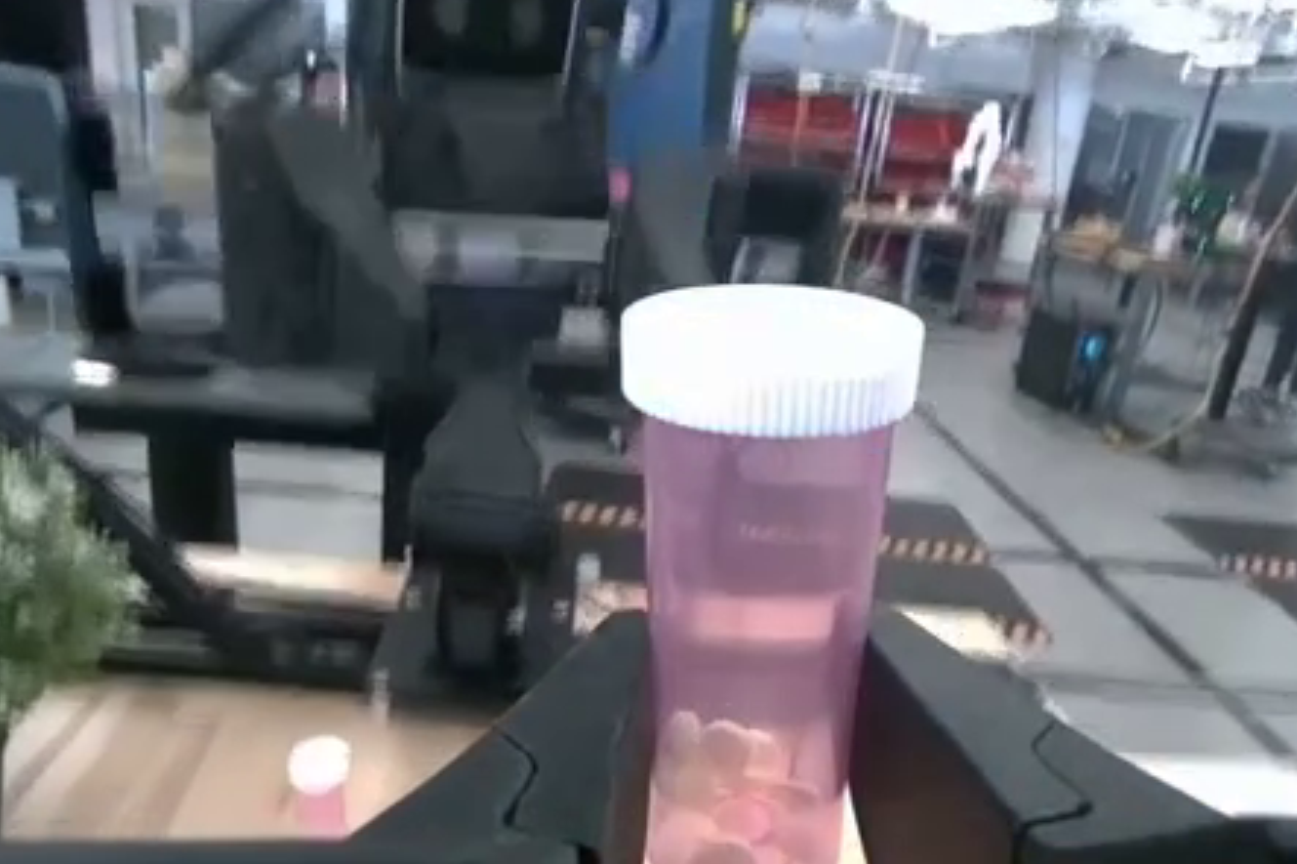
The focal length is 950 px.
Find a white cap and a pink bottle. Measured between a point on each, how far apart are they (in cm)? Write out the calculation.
White cap: at (830, 376), depth ≈ 7.7 cm
Pink bottle: at (771, 367), depth ≈ 7.9 cm
Gap in the image plane ≈ 0.5 cm
Depth gap = 7.9 - 7.7 = 0.2 cm
Distance = √(gap in the image plane² + depth gap²) = √(0.5² + 0.2²) = 0.5 cm
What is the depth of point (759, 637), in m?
0.090
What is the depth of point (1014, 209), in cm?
457.0
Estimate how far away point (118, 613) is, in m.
0.420
